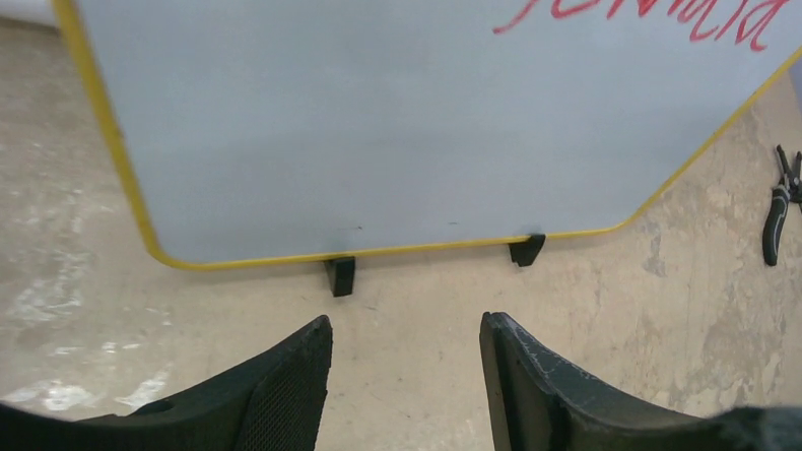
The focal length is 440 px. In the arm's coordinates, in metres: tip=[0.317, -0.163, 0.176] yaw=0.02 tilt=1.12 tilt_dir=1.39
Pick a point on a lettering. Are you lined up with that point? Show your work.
Lettering: pixel (745, 22)
Going straight down, the gripper lands at: (331, 335)
Error right in the picture ≈ 0.163 m
Error up in the picture ≈ 0.151 m
Picture right, in the arm's axes = (cos(yaw), sin(yaw)) = (cos(0.02), sin(0.02)) = (1.000, 0.020)
Picture up, in the arm's axes = (-sin(yaw), cos(yaw)) = (-0.020, 1.000)
Move = error right × picture right + error up × picture up = 0.163 × (1.000, 0.020) + 0.151 × (-0.020, 1.000) = (0.160, 0.154) m
Goal = tip + move = (0.317, -0.163) + (0.160, 0.154) = (0.477, -0.009) m
Length of the move = √(0.160² + 0.154²) = 0.222 m
Lined up (within 0.02 m)? 0.222 ≥ 0.02, so no
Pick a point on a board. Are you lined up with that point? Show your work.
Board: pixel (330, 129)
Going straight down, the gripper lands at: (331, 335)
Error right in the picture ≈ -0.027 m
Error up in the picture ≈ 0.084 m
Picture right, in the arm's axes = (cos(yaw), sin(yaw)) = (cos(0.02), sin(0.02)) = (1.000, 0.020)
Picture up, in the arm's axes = (-sin(yaw), cos(yaw)) = (-0.020, 1.000)
Move = error right × picture right + error up × picture up = -0.027 × (1.000, 0.020) + 0.084 × (-0.020, 1.000) = (-0.029, 0.083) m
Goal = tip + move = (0.317, -0.163) + (-0.029, 0.083) = (0.288, -0.080) m
Length of the move = √((-0.029)² + 0.083²) = 0.088 m
Lined up (within 0.02 m)? 0.088 ≥ 0.02, so no
